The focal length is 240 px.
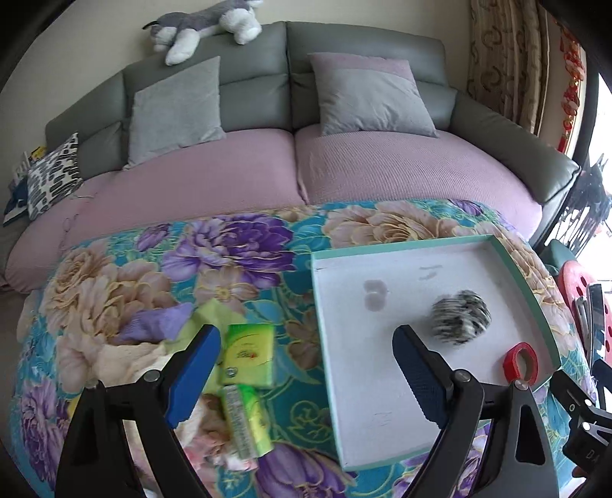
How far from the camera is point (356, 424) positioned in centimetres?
17.3

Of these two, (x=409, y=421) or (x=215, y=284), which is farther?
(x=215, y=284)

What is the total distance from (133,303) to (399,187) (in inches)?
20.31

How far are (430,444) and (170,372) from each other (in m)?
0.23

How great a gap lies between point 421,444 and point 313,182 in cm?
48.8

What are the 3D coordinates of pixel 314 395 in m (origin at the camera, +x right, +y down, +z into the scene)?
(0.009, 0.123, 0.197)

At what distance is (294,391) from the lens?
20.0 centimetres

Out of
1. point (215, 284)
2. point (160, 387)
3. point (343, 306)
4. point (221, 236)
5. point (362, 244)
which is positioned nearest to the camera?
point (160, 387)

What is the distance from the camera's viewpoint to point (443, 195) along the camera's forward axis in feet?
1.38

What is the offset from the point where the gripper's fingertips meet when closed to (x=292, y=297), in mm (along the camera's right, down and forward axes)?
(-14, 4, 140)

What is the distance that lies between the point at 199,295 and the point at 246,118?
0.74 meters

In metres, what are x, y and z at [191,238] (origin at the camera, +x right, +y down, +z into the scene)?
(-0.182, -0.041, 0.344)

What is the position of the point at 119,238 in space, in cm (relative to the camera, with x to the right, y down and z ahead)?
(-37.7, -5.2, 36.7)

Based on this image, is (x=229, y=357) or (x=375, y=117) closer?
(x=229, y=357)

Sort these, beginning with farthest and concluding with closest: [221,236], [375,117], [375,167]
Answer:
1. [375,117]
2. [375,167]
3. [221,236]

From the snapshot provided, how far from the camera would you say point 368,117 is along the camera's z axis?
0.60 metres

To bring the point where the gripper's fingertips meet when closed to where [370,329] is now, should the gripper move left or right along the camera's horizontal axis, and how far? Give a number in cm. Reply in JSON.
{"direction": "right", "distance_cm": 6.9}

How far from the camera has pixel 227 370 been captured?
19.3 cm

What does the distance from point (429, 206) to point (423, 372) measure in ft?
1.25

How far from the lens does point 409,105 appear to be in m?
0.59

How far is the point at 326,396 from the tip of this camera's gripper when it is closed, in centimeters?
11.2

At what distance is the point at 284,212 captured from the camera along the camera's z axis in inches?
14.93

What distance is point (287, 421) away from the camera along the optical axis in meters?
0.18

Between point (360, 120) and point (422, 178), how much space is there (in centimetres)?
30.8

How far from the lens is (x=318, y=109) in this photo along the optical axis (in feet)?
2.44

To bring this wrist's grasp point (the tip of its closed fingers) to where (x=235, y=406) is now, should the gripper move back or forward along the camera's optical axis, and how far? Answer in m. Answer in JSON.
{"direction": "forward", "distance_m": 0.022}

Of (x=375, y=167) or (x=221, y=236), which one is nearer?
(x=221, y=236)
